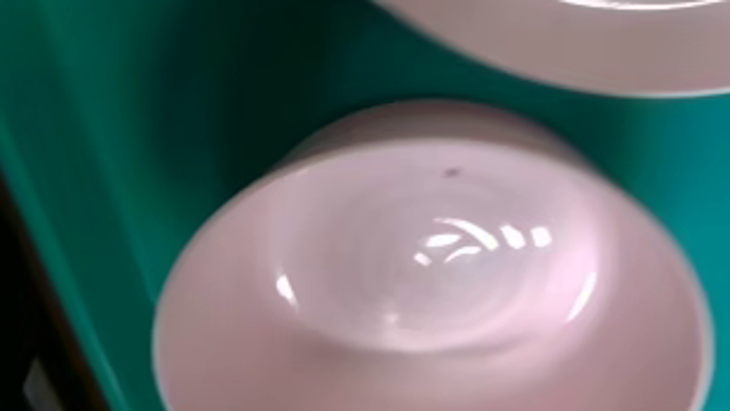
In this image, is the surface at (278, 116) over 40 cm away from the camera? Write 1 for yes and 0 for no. 0
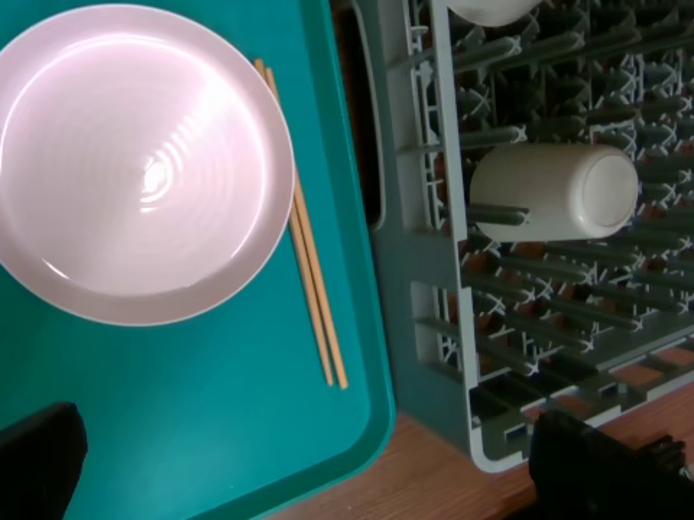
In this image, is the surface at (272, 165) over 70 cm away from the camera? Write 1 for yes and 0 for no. 0
